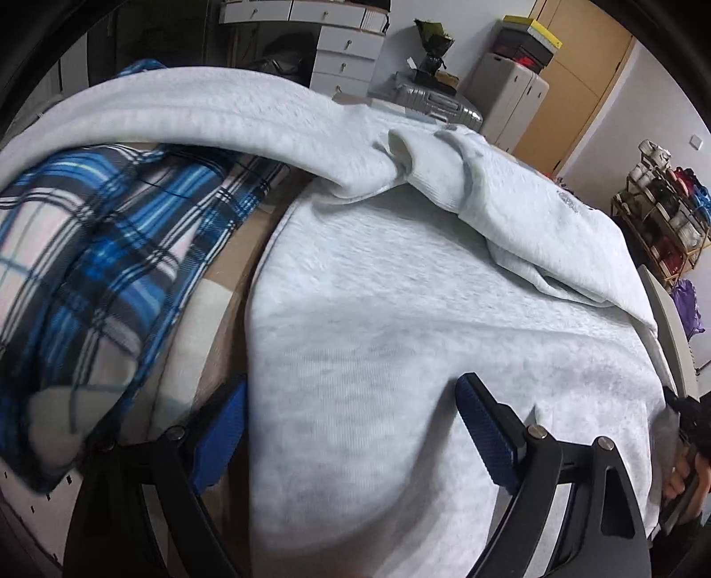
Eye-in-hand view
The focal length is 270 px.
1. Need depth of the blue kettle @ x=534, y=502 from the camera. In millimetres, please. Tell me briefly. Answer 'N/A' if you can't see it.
N/A
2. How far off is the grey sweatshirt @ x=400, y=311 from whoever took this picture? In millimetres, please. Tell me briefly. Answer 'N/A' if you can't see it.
137 millimetres.
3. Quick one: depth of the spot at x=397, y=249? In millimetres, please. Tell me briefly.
The spot at x=397, y=249 sits about 165 millimetres away.
